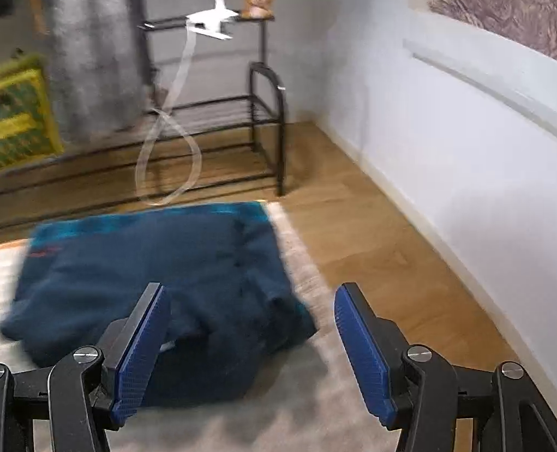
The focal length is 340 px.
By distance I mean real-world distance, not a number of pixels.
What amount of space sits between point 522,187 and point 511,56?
0.894ft

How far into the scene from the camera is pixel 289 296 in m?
0.310

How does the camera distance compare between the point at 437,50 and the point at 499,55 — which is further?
the point at 437,50

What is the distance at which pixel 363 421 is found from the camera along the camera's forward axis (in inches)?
10.97

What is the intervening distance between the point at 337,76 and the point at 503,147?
0.842m

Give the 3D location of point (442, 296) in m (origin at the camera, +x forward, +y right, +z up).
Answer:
(0.778, 0.425, -0.188)

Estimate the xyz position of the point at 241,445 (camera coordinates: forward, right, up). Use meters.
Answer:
(0.259, -0.030, -0.204)

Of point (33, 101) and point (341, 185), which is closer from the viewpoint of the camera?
point (33, 101)

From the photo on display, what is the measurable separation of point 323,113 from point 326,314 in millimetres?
1276

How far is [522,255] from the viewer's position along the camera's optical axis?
0.595 metres

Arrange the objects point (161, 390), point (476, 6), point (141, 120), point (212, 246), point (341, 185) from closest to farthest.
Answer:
1. point (161, 390)
2. point (212, 246)
3. point (476, 6)
4. point (141, 120)
5. point (341, 185)

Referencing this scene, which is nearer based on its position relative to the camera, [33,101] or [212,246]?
[212,246]

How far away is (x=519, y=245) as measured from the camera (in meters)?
0.602

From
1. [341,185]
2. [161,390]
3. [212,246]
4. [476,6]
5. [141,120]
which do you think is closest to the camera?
[161,390]

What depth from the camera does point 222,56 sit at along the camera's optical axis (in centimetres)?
119.0

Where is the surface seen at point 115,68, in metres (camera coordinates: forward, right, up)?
(0.661, -0.386, 0.373)

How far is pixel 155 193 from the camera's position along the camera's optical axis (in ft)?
3.500

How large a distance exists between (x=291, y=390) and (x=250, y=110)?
1093 mm

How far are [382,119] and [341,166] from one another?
0.261 meters

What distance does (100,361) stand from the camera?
0.236 ft

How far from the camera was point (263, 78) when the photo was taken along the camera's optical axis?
3.835 ft

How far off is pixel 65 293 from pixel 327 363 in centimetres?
28.2

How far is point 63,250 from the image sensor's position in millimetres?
325
